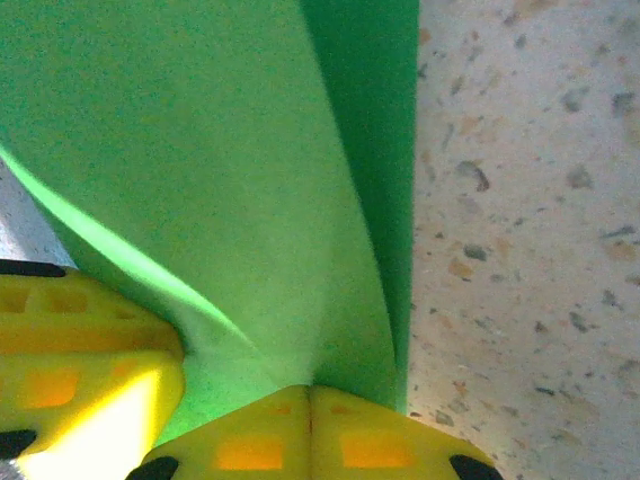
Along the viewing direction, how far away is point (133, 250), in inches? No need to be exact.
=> ~4 inches
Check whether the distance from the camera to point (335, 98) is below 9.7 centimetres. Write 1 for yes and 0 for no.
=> 1
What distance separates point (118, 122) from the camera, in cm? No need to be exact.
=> ~9 centimetres
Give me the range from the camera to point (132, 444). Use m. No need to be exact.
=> ~0.10 metres
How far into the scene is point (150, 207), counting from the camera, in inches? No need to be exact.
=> ~4 inches
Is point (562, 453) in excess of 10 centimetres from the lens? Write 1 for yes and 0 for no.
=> 0
